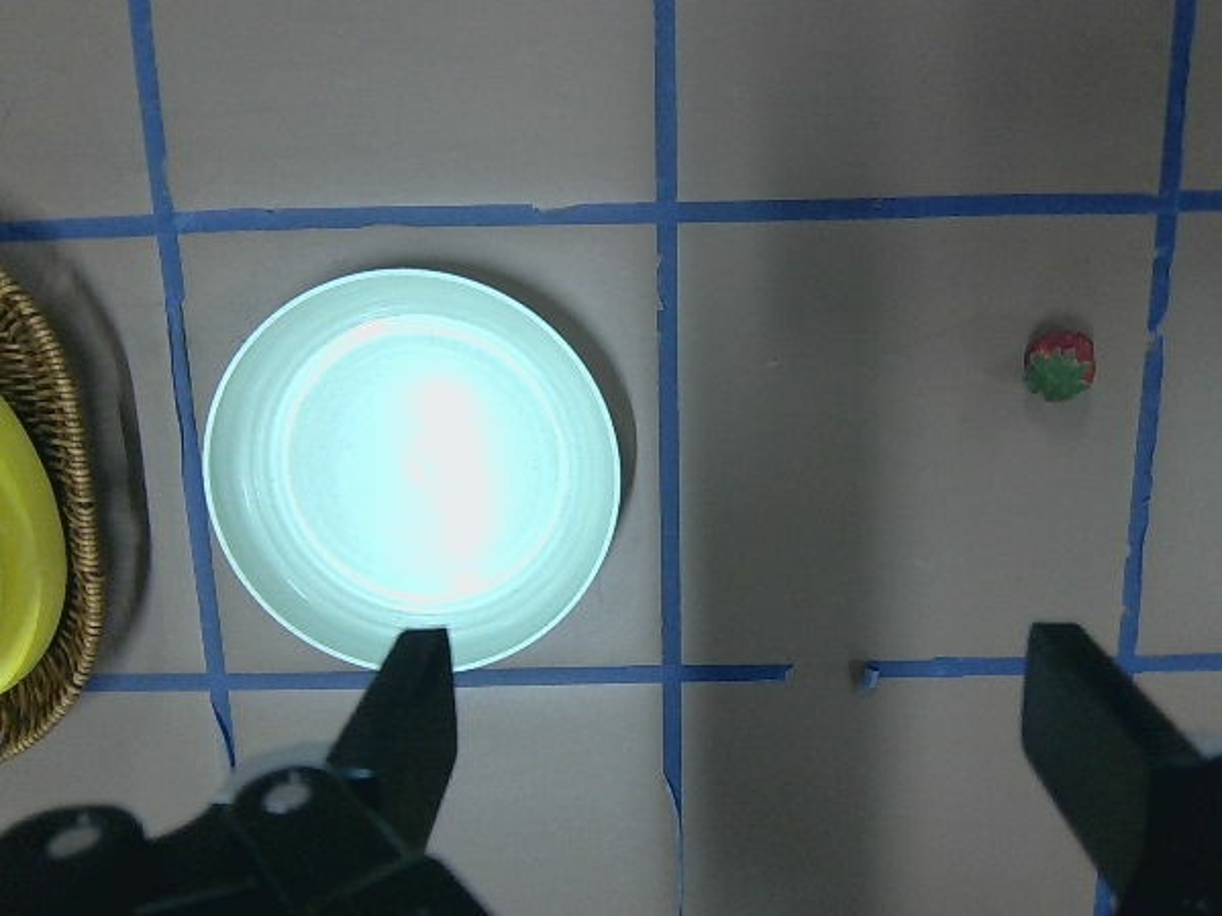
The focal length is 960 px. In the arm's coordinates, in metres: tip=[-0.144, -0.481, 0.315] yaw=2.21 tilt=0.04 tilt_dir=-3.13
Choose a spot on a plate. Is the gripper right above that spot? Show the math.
Plate: pixel (415, 466)
Spot straight below the gripper: (691, 390)
Offset right in the image ≈ -0.136 m
Offset up in the image ≈ -0.034 m
Image right, in the arm's axes = (cos(yaw), sin(yaw)) = (cos(2.21), sin(2.21)) = (-0.597, 0.803)
Image up, in the arm's axes = (-sin(yaw), cos(yaw)) = (-0.803, -0.597)
Move = offset right · image right + offset up · image up = -0.136 · (-0.597, 0.803) + (-0.034) · (-0.803, -0.597) = (0.108, -0.089) m
Target = tip + move = (-0.144, -0.481) + (0.108, -0.089) = (-0.036, -0.570) m
Distance to move = √(0.108² + (-0.089)²) = 0.140 m
Lined up (within 0.02 m)? 0.140 ≥ 0.02, so no
